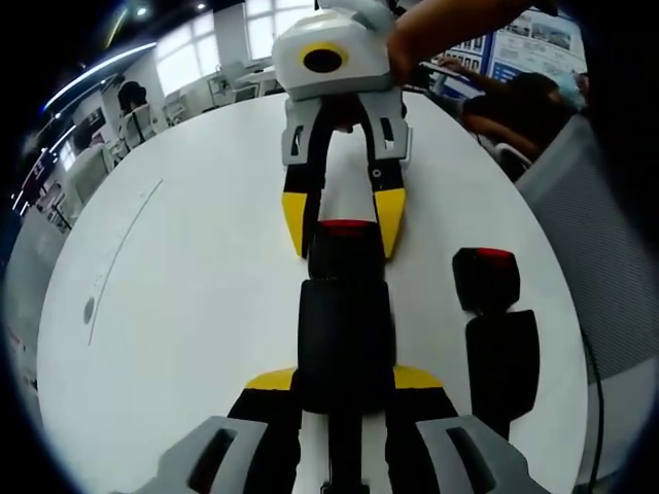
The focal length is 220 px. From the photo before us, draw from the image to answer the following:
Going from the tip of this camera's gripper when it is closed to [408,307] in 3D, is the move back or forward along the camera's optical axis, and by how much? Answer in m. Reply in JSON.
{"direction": "forward", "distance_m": 0.027}

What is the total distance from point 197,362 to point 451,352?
178 mm

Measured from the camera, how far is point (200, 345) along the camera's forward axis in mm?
128

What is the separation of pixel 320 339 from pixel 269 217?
13.2 centimetres

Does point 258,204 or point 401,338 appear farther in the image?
point 258,204

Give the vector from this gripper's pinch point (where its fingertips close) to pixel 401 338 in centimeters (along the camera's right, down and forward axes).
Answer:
(3.7, -1.1, 1.6)

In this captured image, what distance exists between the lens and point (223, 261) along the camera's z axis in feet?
0.545

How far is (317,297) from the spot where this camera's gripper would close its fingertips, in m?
0.043

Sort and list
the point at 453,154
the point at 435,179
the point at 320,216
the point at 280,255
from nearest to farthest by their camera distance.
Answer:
the point at 280,255 → the point at 320,216 → the point at 435,179 → the point at 453,154

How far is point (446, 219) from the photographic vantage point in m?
0.185

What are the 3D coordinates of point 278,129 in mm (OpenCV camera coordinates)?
(-102, -228, 307)

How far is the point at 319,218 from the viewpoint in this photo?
0.614 ft

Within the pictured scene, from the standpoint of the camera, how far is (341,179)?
217 millimetres

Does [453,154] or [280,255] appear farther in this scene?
[453,154]

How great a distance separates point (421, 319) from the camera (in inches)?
5.39

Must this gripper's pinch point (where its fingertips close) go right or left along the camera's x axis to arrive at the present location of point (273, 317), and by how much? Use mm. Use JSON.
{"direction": "left", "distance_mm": 48}

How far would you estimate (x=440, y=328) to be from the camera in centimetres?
13.2

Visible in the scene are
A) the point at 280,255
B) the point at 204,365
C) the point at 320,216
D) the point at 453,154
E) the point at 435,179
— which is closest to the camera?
the point at 204,365

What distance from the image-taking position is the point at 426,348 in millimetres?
126

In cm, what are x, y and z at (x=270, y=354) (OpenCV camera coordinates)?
(-4.4, 5.8, 12.7)

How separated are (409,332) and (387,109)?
0.156 meters

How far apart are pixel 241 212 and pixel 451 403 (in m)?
0.220

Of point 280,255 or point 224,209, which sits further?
point 224,209

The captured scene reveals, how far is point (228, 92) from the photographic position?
2716 mm

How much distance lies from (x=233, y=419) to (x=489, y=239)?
0.754ft

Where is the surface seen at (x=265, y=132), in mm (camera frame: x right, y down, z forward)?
(-124, -223, 304)

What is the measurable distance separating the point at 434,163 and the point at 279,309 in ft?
0.811
